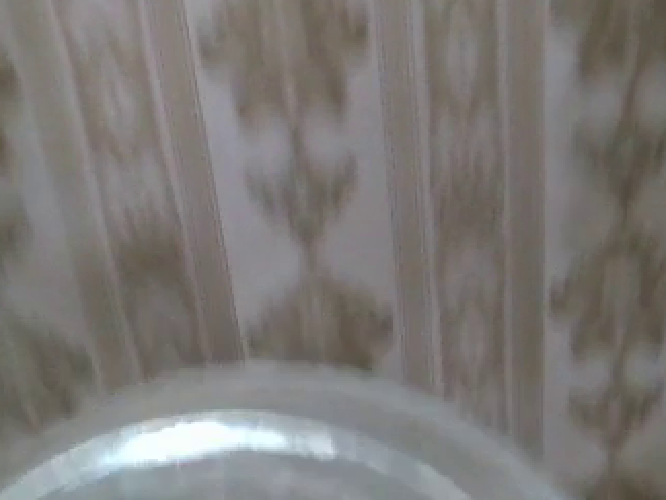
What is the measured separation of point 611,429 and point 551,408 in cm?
3.5

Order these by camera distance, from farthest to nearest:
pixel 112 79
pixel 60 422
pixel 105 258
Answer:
pixel 60 422
pixel 105 258
pixel 112 79

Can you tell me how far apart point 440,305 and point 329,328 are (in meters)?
0.052

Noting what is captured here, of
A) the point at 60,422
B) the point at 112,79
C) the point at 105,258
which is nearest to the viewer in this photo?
the point at 112,79

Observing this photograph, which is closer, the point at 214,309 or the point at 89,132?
the point at 89,132

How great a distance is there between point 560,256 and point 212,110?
169mm

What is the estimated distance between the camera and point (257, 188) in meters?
0.342

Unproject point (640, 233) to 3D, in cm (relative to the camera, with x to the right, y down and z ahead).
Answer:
(13.9, -0.7, 36.9)

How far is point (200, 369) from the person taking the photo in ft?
1.230

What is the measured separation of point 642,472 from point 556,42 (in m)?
0.232

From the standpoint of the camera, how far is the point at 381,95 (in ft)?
1.089

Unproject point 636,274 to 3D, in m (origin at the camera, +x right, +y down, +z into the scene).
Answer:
(0.140, 0.011, 0.377)

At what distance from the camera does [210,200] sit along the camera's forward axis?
1.123ft

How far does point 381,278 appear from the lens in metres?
0.365

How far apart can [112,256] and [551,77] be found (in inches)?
7.94

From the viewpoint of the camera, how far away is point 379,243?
358 mm

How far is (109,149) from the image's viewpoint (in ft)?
1.080

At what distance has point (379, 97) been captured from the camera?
0.332 m

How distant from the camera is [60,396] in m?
0.372

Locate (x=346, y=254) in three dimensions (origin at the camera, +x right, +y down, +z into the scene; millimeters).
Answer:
(6, 2, 358)

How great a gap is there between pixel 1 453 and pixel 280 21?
0.245 m

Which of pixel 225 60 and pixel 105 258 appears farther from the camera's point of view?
pixel 105 258

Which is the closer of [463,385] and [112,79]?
[112,79]
